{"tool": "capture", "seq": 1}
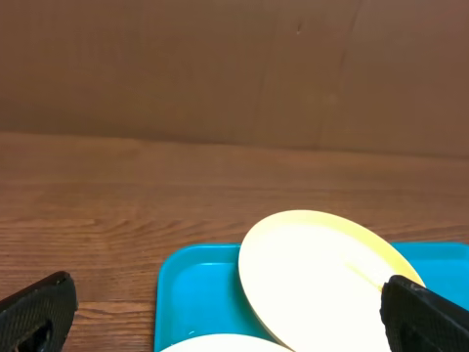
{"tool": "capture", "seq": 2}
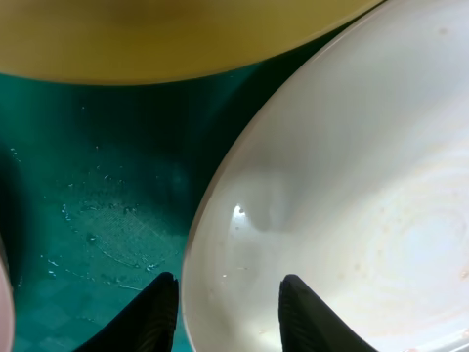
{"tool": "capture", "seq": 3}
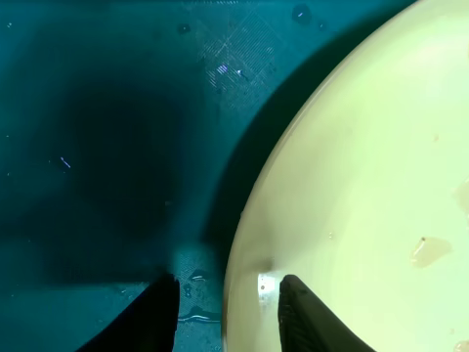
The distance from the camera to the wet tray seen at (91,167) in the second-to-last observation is 9.3 centimeters.
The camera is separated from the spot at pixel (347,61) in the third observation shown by 9.3 centimeters.
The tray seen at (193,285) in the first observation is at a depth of 31.0 centimeters.
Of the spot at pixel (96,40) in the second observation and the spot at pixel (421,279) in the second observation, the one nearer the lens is the spot at pixel (96,40) in the second observation.
